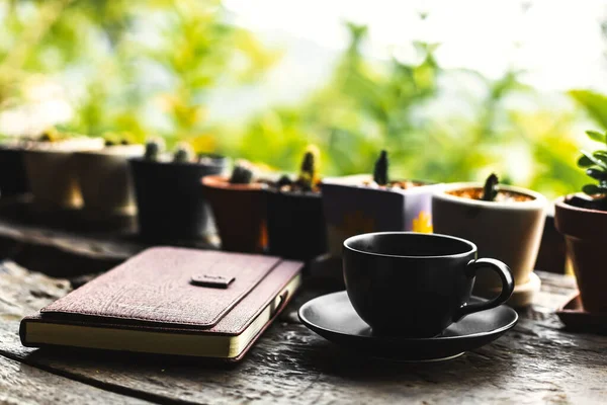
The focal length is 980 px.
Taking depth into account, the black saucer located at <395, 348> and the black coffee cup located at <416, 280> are 45 mm apart.
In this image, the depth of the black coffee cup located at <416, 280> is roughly 613 mm.
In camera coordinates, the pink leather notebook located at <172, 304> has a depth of 671 mm.
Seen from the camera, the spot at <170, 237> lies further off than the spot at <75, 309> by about 337 mm.
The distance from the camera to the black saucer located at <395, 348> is 619 mm.
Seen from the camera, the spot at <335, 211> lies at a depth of 816 mm.
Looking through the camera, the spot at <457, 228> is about 751 mm away.
